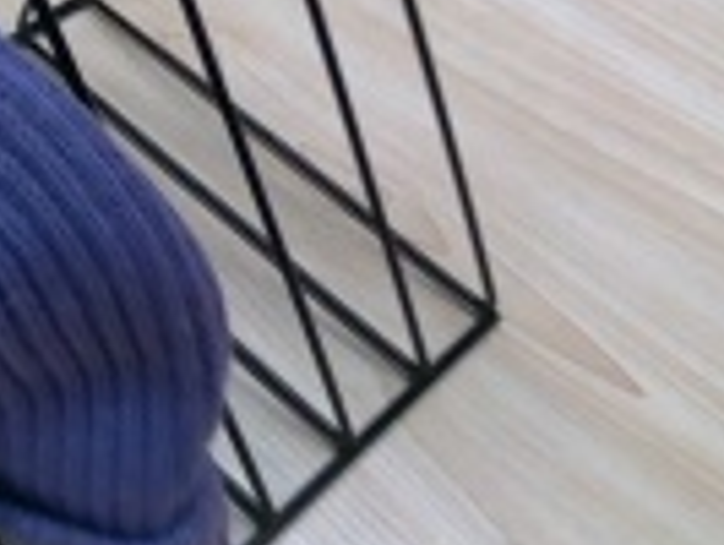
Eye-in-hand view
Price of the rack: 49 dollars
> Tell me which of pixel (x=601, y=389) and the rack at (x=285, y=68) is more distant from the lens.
The rack at (x=285, y=68).
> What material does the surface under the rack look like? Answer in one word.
Wood
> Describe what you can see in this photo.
A blue, ribbed item that looks like a knitted hat is at the left edge. Next to it is a black rack made of thin bars, standing on a pale surface with wood grain. The picture is a little blurry.
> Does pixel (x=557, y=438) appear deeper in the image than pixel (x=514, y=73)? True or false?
False.
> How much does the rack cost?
49 dollars
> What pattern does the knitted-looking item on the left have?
Ribbed lines
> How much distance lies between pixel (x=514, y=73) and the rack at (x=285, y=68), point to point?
3.2 in.
